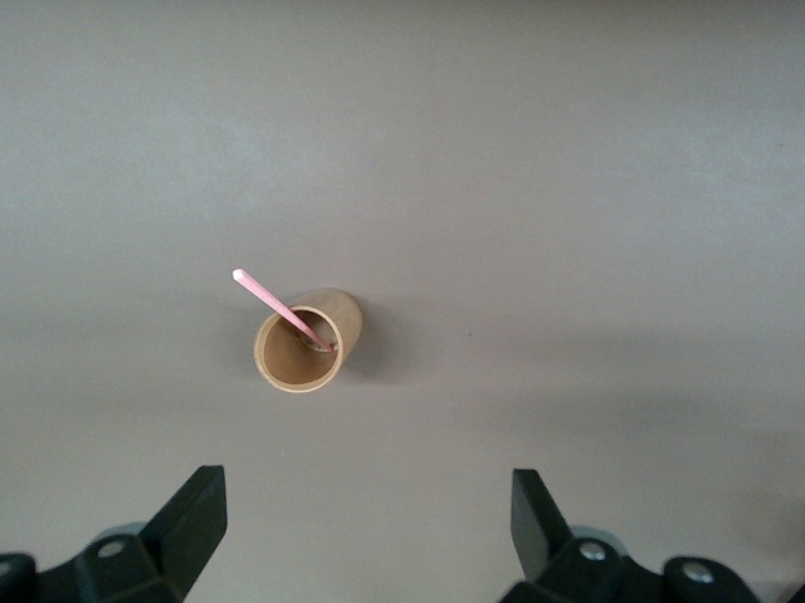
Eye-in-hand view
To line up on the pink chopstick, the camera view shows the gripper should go up.
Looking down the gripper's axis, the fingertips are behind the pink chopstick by eighteen centimetres.
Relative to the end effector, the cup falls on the left.
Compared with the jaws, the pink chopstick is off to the left.
